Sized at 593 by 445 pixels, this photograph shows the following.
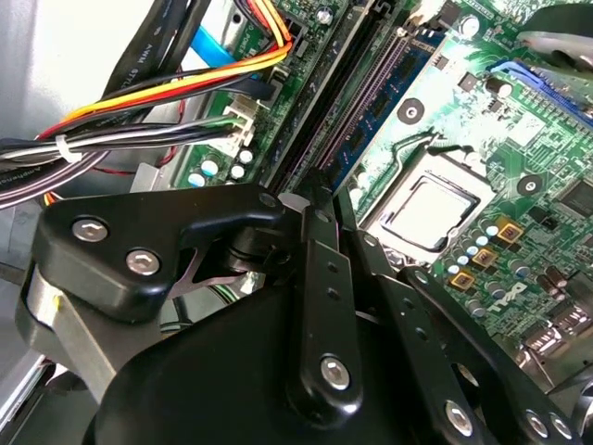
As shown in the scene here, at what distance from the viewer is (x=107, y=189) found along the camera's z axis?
0.199 metres

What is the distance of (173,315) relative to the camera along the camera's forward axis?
0.245 metres

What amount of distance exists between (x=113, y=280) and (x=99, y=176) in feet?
0.494

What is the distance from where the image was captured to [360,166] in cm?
17.5

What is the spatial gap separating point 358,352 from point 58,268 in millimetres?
60

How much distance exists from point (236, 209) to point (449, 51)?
114 millimetres

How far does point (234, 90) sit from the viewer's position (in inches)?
4.86

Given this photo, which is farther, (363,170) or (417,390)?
(363,170)

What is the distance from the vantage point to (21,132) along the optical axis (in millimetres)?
189

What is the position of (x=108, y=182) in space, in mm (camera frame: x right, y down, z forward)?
(-101, -20, 197)

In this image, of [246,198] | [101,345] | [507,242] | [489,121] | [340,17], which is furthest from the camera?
[507,242]

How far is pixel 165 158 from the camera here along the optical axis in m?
0.186

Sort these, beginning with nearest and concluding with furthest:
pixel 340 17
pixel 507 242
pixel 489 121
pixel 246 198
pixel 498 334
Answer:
pixel 246 198 → pixel 340 17 → pixel 489 121 → pixel 507 242 → pixel 498 334

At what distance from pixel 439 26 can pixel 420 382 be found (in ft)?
0.397

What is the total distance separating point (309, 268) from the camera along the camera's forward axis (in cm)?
9.2

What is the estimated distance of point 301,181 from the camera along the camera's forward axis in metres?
0.163

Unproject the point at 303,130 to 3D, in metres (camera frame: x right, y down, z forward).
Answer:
(0.004, -0.039, 0.162)

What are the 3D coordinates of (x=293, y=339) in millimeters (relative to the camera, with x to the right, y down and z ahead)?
(0, 24, 73)

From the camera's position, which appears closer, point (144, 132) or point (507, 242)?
point (144, 132)

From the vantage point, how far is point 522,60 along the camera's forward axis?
0.143 metres

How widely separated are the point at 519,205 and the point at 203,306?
0.193m

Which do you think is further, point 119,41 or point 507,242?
point 507,242

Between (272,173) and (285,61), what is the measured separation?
0.046 meters
